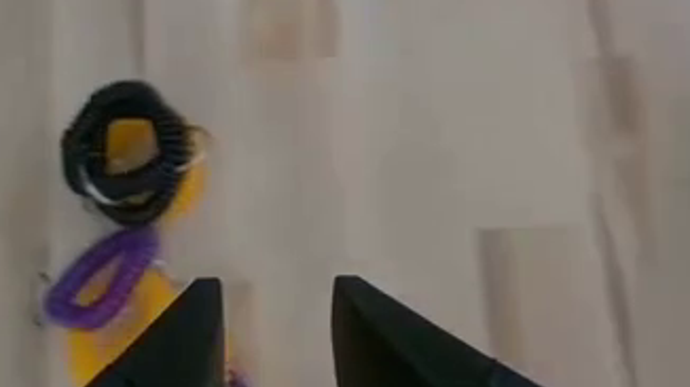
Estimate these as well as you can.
The z-distance from the camera to the spot at pixel (420, 159) is 28.4 centimetres.
Measured in 3D, the distance from the spot at pixel (479, 11) to the spot at pixel (125, 58) is 15.4 centimetres.
The spot at pixel (420, 159) and the spot at pixel (382, 261) sit about 4.4 centimetres from each other.
The spot at pixel (542, 75) lies at a distance from the spot at pixel (343, 43) of about 8.0 centimetres.
The depth of the spot at pixel (479, 11) is 29.7 centimetres.
The camera's distance to the spot at pixel (322, 58) comes out to 29.7 centimetres.
